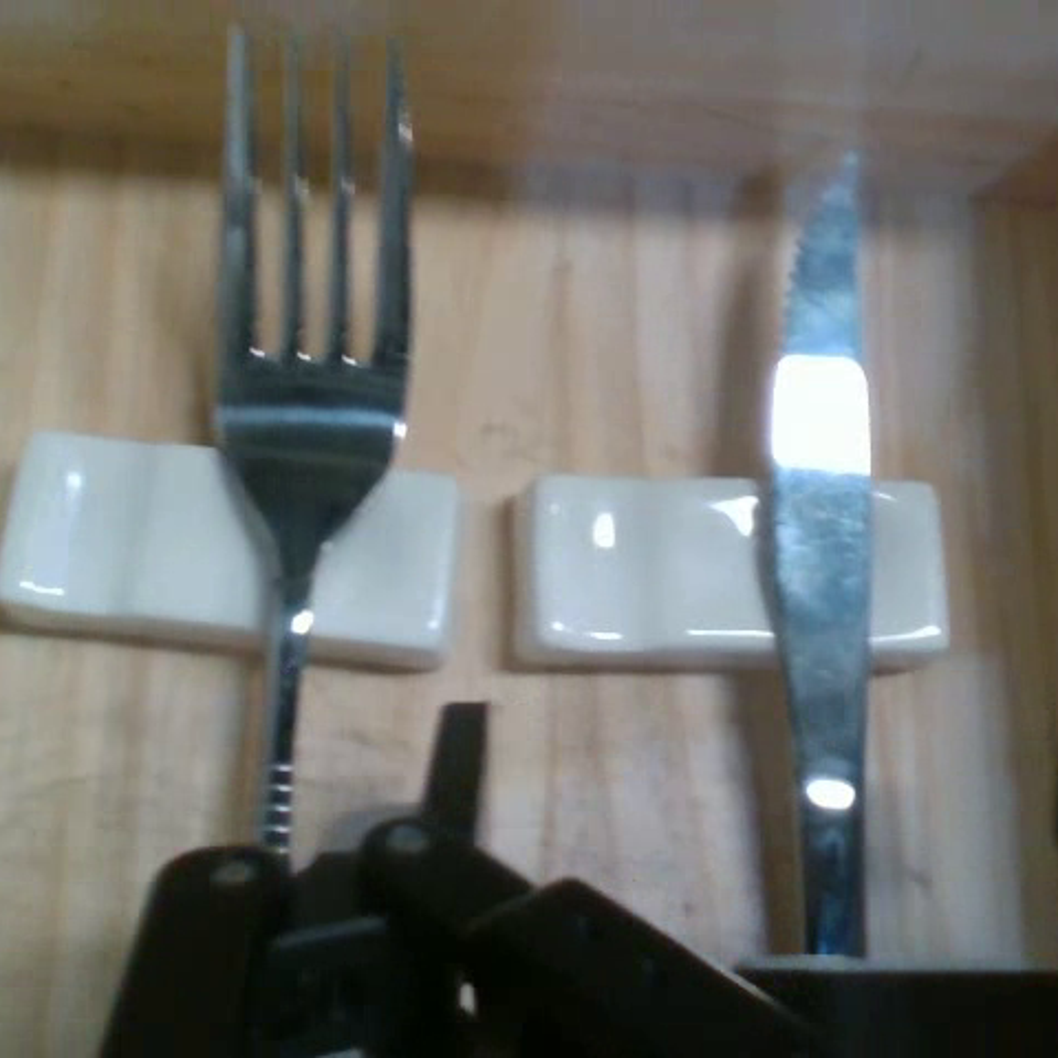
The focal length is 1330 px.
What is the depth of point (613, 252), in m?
0.26
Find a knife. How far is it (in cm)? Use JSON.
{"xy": [814, 541], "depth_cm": 23.6}
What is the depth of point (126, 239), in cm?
25.2
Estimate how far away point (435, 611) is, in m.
0.23
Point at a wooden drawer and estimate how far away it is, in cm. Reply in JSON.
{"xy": [20, 166], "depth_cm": 25.3}
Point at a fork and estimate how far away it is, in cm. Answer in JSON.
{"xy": [309, 428], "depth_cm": 22.3}
